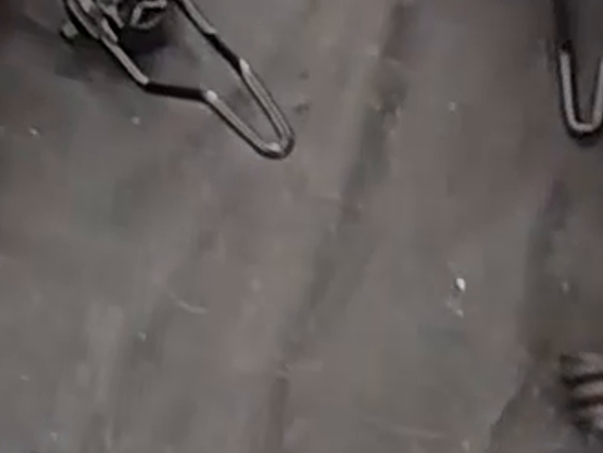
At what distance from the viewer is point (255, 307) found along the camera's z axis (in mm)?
579

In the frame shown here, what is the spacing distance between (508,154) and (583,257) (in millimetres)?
64

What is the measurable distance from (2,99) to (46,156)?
0.037 metres

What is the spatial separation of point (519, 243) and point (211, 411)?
0.175m

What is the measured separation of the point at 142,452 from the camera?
0.557 m

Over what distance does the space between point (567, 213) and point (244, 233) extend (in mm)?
163

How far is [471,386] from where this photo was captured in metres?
0.576

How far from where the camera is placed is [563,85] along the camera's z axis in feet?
2.028

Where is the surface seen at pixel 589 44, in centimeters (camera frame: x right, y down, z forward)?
(14.7, -9.3, 61.9)

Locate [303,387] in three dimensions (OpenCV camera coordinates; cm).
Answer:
(0.1, 7.9, 56.9)

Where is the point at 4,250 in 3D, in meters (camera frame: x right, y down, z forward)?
(-0.149, 0.012, 0.577)

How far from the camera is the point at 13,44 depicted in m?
0.602

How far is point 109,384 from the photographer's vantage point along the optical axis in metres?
0.566

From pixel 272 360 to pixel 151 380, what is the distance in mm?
60

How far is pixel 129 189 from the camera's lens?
1.947 ft

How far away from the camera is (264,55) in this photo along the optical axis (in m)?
0.617

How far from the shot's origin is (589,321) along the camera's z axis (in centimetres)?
58.7

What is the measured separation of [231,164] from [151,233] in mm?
55
